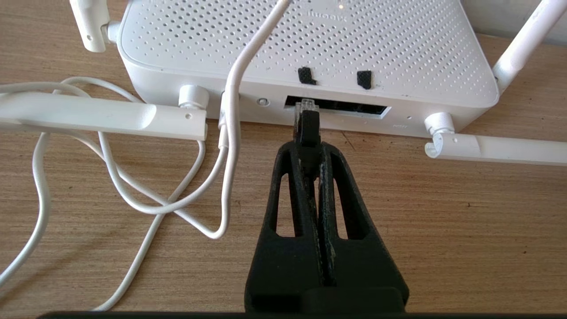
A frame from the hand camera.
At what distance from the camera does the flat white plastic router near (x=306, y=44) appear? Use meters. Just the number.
0.141
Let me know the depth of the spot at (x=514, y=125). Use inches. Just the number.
7.4
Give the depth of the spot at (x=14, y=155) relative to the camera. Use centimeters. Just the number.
13.0
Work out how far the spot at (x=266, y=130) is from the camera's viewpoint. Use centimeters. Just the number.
15.5
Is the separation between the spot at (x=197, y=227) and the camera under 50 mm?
No.
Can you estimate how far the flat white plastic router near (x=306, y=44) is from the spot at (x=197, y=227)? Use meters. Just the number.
0.099
